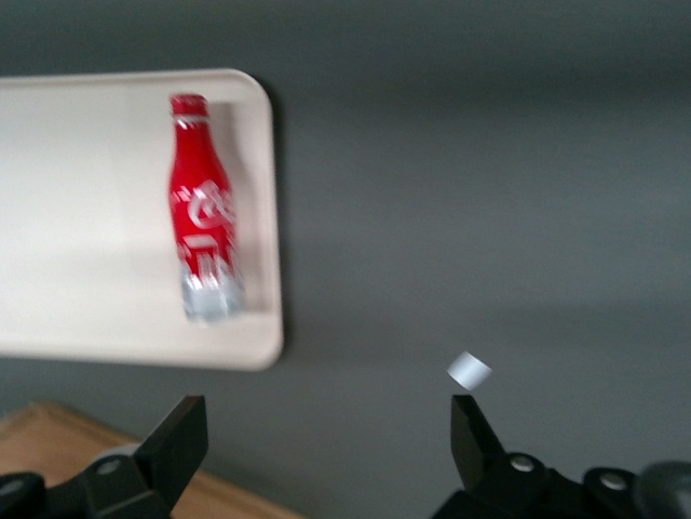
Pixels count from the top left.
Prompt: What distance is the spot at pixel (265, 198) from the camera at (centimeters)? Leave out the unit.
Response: 37

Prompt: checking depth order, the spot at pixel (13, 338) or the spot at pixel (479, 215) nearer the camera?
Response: spot at pixel (479, 215)

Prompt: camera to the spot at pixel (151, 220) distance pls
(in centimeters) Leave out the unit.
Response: 39

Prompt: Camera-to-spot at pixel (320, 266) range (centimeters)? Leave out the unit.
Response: 38

